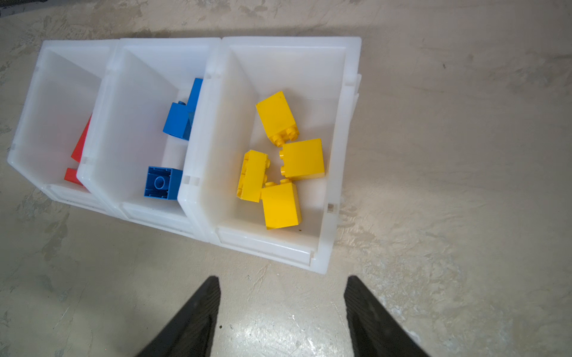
Is the yellow brick at column 253, row 179 situated farther than 0.2 m from the tips of the gripper's fingers, straight-line?
Options: Yes | No
No
Does moving the gripper forward 0.07 m result in the fingertips stopping short of the blue lego at column 164, row 177?
Options: No | Yes
Yes
Which direction, right or left, gets the blue lego at column 164, row 177 over to the yellow brick at column 253, row 179?
Options: left | right
right
To bring the blue lego at column 164, row 177 to the yellow lego at column 275, row 113, is the motion to the right or to the left in the image?
Options: left | right
right
The direction from the yellow lego at column 275, row 113 to the yellow brick at column 253, row 179 in the image: down or up?
Options: down | up
down
